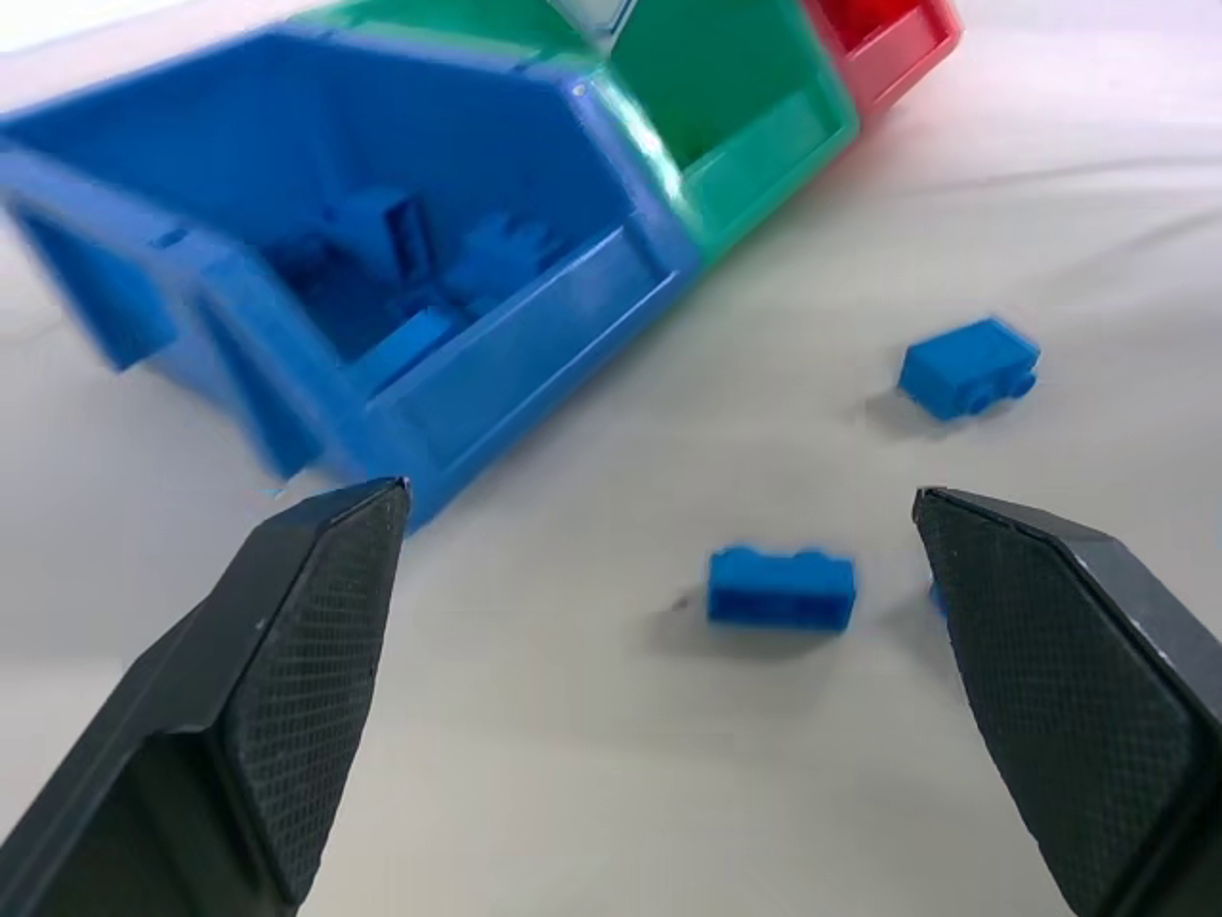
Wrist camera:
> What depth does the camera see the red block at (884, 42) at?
31.6 centimetres
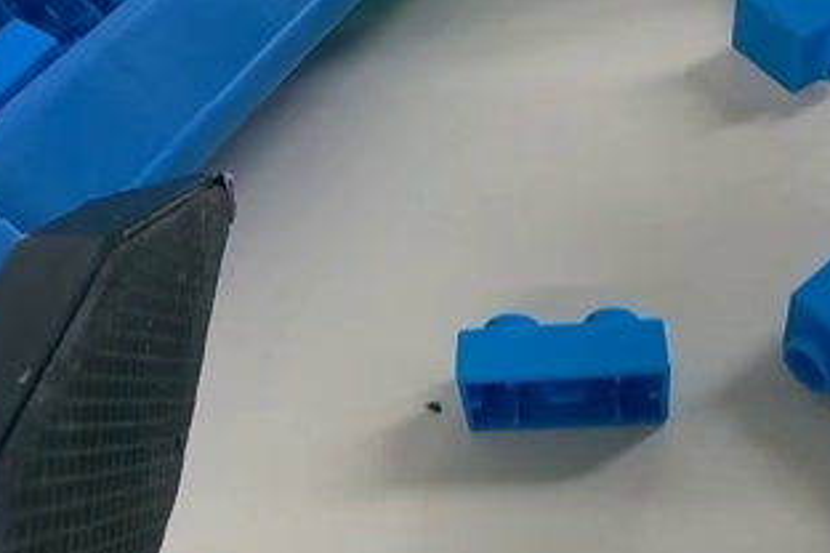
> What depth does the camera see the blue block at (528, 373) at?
15.9 centimetres
